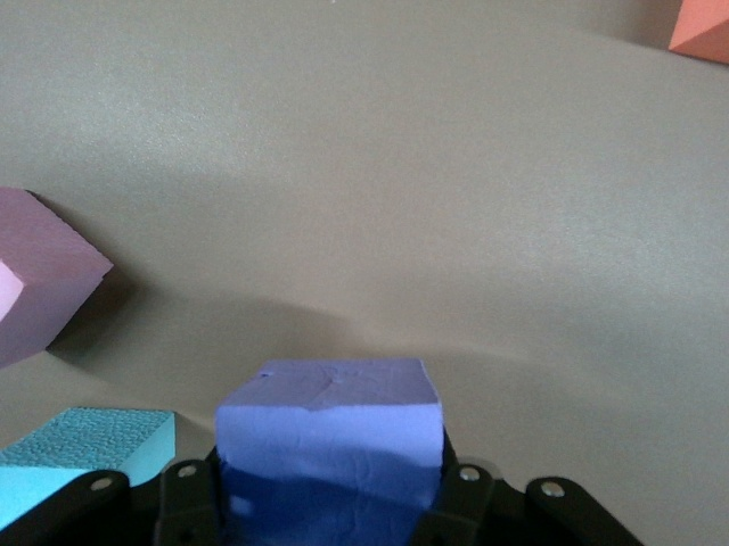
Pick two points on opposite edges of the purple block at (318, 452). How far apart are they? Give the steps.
Real span ≈ 6.0 cm
Edge pixels: (219, 452), (442, 452)
Apparent span = 442 - 219 = 223 px
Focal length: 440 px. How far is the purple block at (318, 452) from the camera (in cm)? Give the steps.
Depth = focal length * real span / apparent span = 440 * 6.0 / 223 = 11.8 cm
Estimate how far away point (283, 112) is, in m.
0.220
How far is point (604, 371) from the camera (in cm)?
23.8
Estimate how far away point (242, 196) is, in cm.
22.6
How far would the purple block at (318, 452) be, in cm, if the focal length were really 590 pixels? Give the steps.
Depth = focal length * real span / apparent span = 590 * 6.0 / 223 = 15.9 cm
